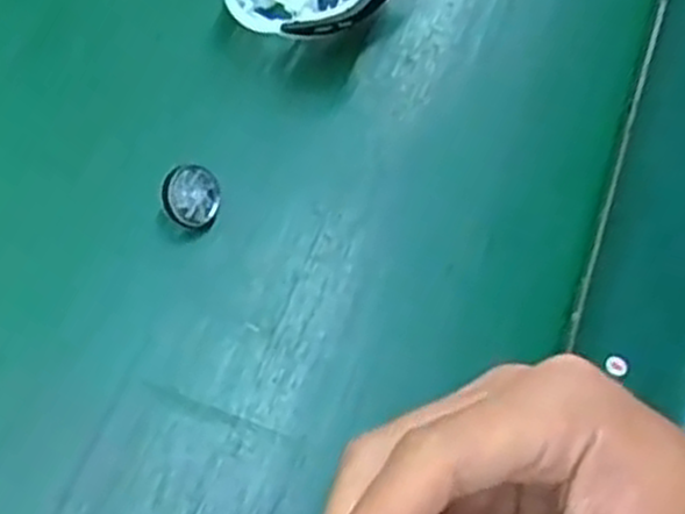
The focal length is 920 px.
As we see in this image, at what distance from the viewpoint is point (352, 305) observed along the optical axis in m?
0.391

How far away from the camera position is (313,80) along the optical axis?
1.453 feet

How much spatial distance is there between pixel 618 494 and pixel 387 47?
28.8cm

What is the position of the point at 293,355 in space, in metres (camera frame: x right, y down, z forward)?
(-0.021, 0.040, 0.373)

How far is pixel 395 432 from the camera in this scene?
235 millimetres

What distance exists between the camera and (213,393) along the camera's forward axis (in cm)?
35.9

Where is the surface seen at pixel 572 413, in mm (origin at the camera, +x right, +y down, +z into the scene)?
(53, 37, 229)

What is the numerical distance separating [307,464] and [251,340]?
2.16 inches

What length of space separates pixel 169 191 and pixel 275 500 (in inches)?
5.30

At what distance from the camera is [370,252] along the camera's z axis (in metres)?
0.409

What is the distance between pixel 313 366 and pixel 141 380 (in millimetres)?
69

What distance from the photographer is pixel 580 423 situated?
228 millimetres

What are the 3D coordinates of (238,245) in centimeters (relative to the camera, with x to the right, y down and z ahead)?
(-4.6, -0.5, 39.7)

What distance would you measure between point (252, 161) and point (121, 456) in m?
0.145

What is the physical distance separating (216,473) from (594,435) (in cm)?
16.2

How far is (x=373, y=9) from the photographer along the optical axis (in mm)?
461

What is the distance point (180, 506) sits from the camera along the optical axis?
334 mm

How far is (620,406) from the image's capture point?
0.763 ft
